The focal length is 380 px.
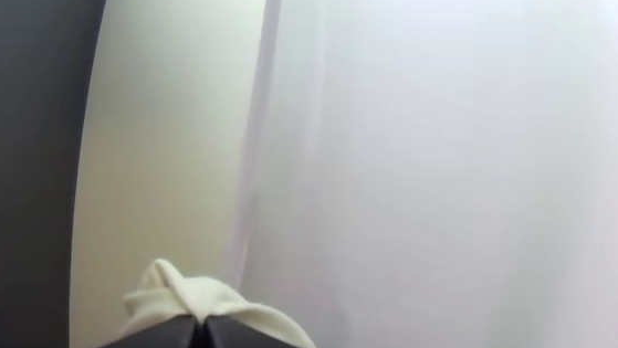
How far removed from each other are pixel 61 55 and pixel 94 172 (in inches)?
13.37

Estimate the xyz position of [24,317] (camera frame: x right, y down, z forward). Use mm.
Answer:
(-792, 405, 806)

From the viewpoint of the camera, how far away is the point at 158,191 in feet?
2.586

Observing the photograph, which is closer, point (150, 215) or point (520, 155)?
point (520, 155)

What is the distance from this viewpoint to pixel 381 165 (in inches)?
23.52

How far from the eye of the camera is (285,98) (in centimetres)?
66.6

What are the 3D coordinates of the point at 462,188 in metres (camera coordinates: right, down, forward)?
(0.235, 0.015, 0.546)

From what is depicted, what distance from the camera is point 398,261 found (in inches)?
22.97

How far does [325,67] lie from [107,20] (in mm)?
655

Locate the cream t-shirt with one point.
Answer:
(206, 295)

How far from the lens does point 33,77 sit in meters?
0.760

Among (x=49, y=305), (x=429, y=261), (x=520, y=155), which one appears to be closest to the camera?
(x=520, y=155)

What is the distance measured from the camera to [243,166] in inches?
27.49

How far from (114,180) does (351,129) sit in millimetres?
599

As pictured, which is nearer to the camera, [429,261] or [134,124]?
[429,261]

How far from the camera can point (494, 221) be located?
1.719ft

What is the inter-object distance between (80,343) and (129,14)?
992 mm

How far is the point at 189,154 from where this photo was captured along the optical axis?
2.468ft
